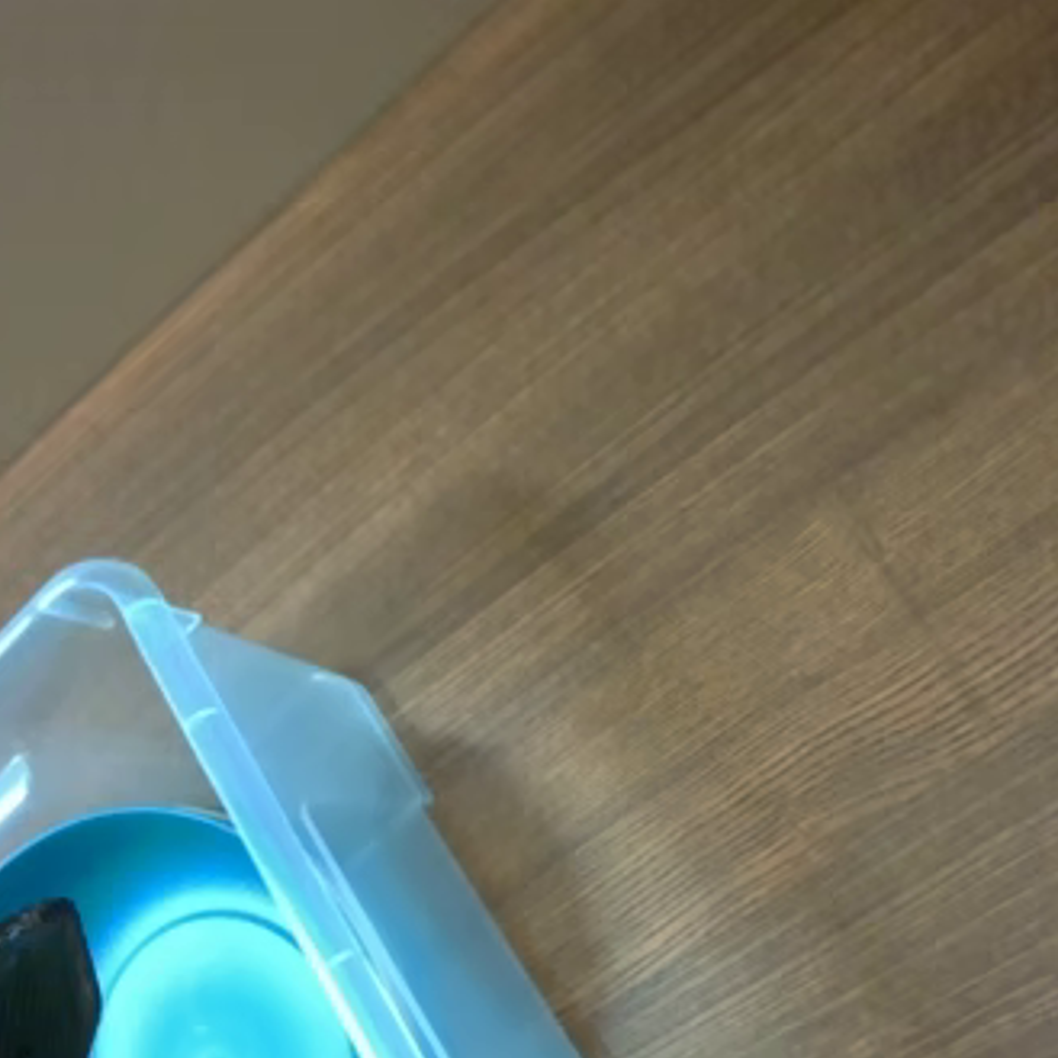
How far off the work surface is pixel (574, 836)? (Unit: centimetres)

0.0

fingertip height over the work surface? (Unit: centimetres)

27.6

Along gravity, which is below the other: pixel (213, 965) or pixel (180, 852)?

pixel (213, 965)

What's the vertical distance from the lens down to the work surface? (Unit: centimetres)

37.0

